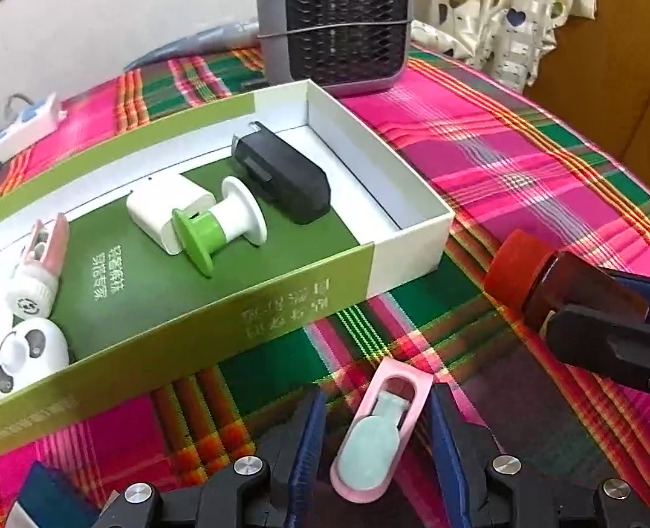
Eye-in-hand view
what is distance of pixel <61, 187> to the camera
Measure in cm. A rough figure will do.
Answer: approx. 19cm
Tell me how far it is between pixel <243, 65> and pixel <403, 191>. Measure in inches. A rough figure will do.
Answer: approx. 11in
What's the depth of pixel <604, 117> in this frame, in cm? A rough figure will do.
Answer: approx. 70cm
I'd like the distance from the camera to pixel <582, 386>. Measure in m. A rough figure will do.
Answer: approx. 0.12m
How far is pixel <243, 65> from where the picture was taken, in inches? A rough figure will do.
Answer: approx. 14in
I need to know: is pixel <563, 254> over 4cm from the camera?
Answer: yes
